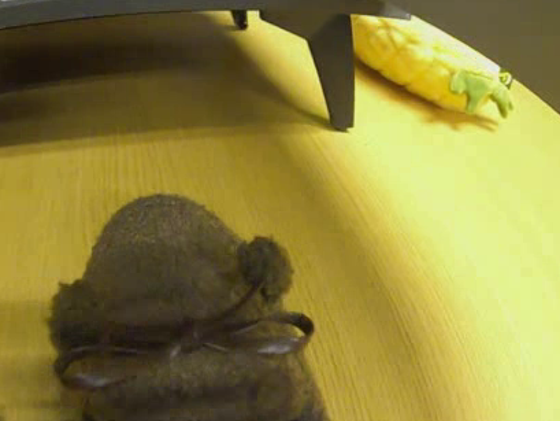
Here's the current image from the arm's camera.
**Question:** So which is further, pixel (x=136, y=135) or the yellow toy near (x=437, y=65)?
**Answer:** yellow toy near (x=437, y=65)

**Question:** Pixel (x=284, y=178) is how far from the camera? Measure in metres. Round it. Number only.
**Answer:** 0.30

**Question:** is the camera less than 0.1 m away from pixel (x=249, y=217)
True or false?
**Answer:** false

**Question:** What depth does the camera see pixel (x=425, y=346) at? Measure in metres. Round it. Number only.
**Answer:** 0.23

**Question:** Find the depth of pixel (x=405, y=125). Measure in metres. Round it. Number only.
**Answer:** 0.39

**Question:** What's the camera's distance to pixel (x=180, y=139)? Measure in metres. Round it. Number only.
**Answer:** 0.32

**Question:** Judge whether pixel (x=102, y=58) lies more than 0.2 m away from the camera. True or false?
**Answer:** true

